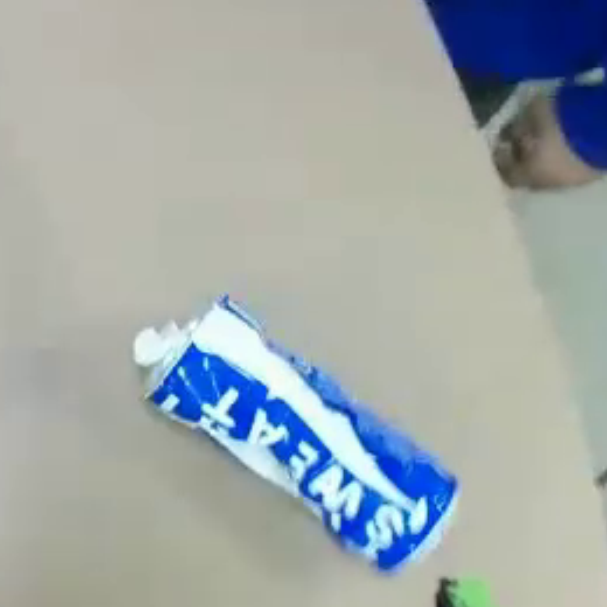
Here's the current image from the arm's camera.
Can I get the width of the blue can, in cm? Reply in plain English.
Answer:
I'd put it at 4.6 centimeters.
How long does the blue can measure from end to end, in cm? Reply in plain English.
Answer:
I'd guess 13.5 centimeters.
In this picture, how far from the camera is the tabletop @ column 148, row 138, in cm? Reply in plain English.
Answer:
Estimated at 36.4 centimeters.
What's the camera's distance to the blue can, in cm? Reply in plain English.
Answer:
I'd say 30.6 centimeters.
